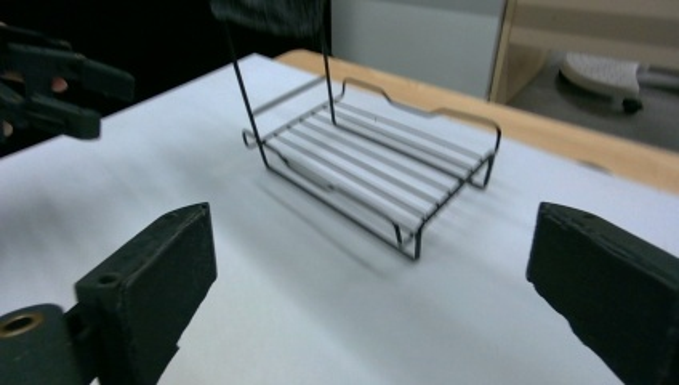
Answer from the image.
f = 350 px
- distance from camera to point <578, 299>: 8 centimetres
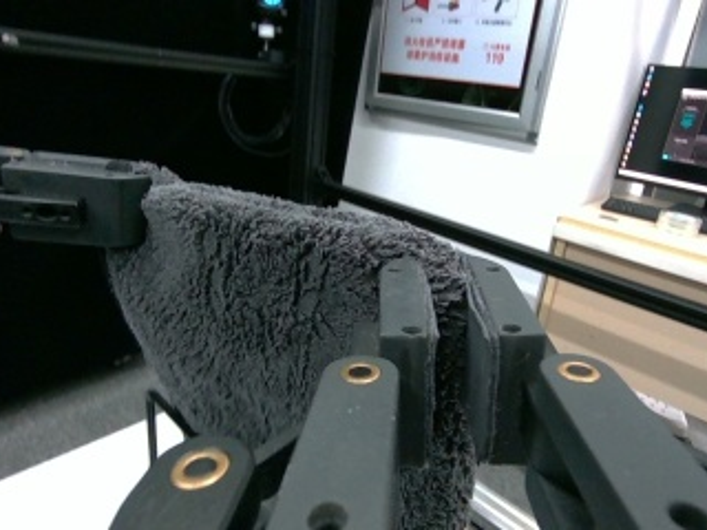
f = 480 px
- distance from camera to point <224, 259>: 16 centimetres
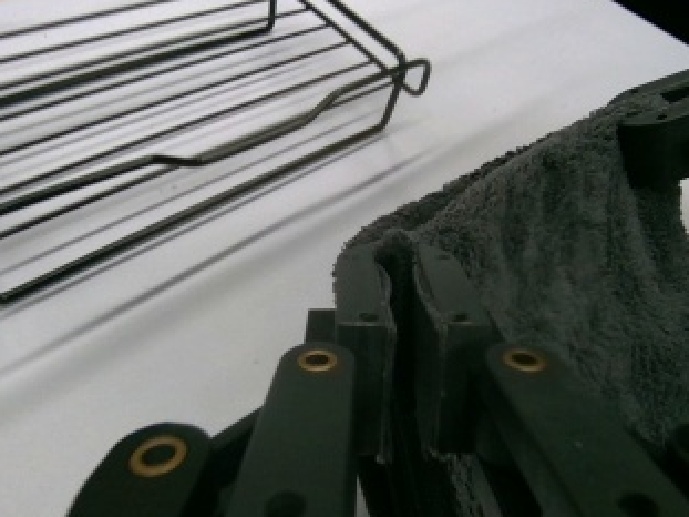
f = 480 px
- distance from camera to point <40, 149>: 22 centimetres
